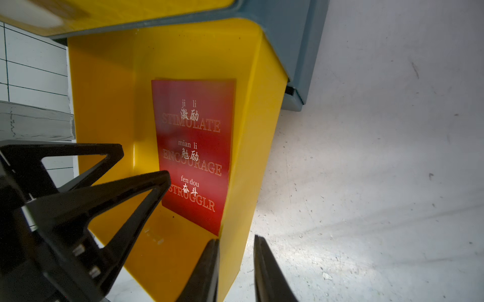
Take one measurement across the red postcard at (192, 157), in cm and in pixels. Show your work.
Physical span: about 14.0 cm
Edges: (192, 221), (193, 80)
Span in pixels = sqrt((193 - 192)^2 + (221 - 80)^2) = 141 px
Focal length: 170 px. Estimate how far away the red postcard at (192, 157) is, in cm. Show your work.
Distance = focal length * physical span / span in pixels = 170 * 14.0 / 141 = 16.9 cm
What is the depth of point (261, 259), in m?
0.076
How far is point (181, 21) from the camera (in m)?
0.070
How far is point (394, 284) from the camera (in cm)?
15.4
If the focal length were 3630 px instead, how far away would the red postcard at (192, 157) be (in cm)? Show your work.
Distance = focal length * physical span / span in pixels = 3630 * 14.0 / 141 = 360.4 cm
